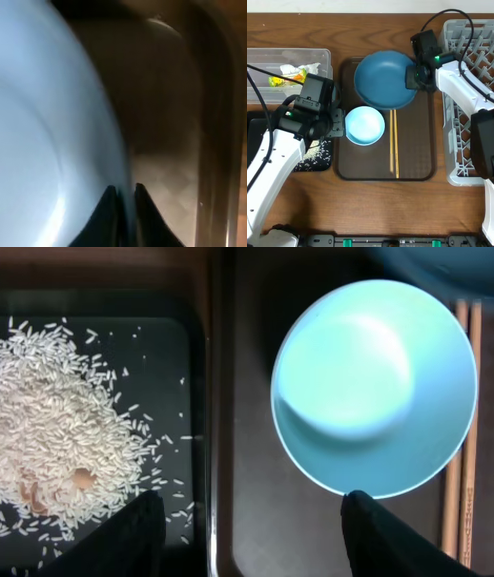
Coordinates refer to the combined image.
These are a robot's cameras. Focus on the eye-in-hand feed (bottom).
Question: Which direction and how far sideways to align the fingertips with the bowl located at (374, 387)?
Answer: Right 0.083 m

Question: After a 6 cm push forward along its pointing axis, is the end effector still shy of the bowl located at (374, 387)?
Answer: Yes

